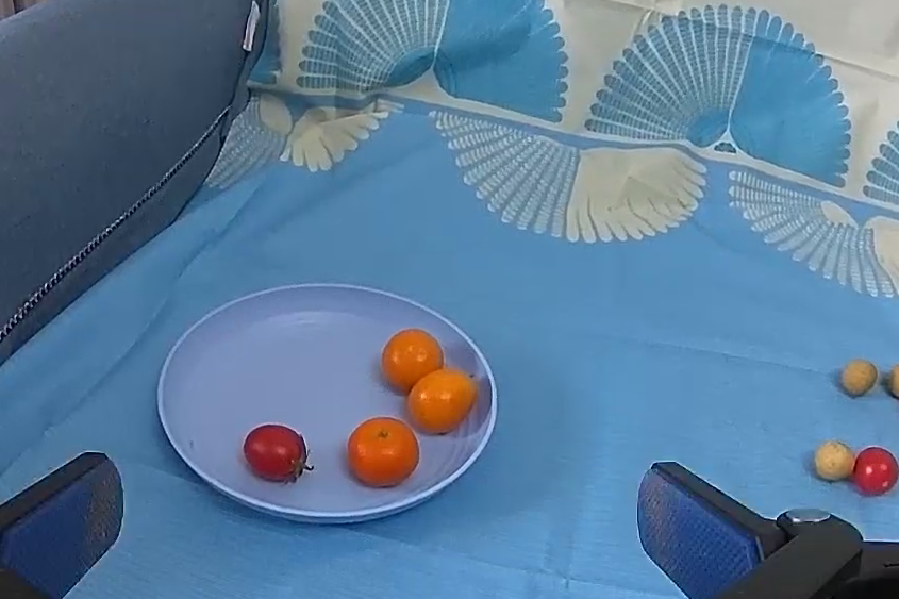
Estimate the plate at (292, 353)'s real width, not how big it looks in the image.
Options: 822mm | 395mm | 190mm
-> 190mm
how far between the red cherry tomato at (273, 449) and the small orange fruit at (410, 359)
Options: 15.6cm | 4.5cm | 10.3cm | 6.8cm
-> 10.3cm
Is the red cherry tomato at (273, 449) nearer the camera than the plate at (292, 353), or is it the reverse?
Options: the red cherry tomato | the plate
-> the red cherry tomato
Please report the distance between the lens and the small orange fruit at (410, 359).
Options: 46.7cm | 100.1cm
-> 46.7cm
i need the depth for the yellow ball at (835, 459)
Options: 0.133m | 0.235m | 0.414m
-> 0.414m
